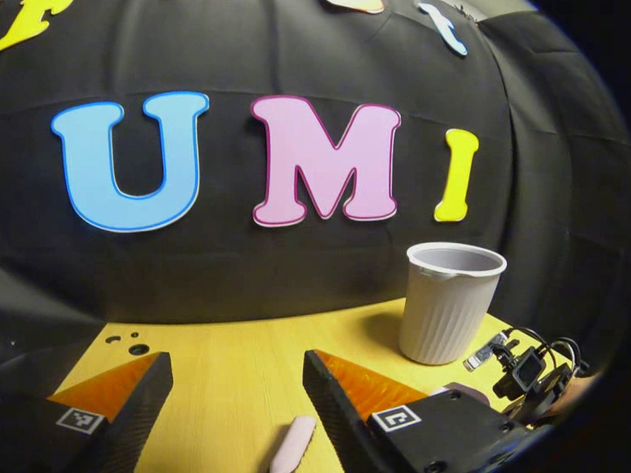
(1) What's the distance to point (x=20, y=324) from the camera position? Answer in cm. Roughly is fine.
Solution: 36 centimetres
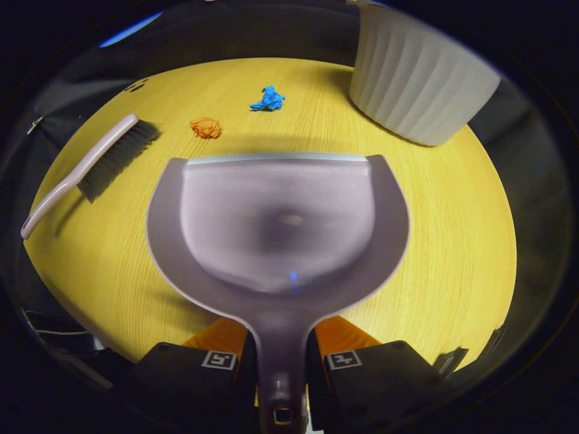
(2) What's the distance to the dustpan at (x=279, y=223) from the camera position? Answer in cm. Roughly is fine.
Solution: 16 centimetres
